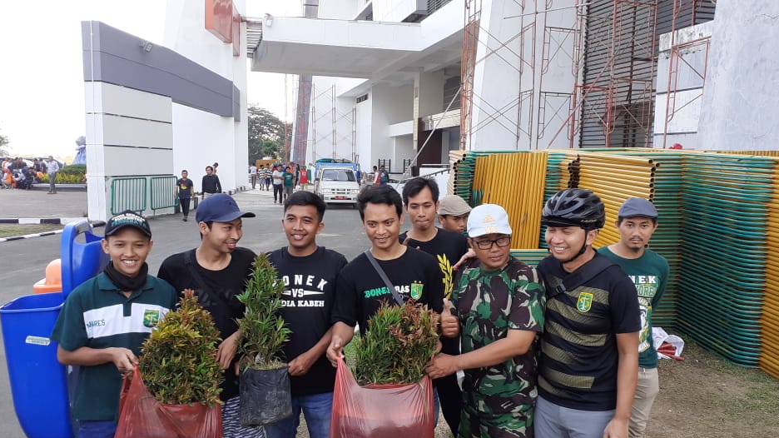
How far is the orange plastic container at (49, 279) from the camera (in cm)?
352.1
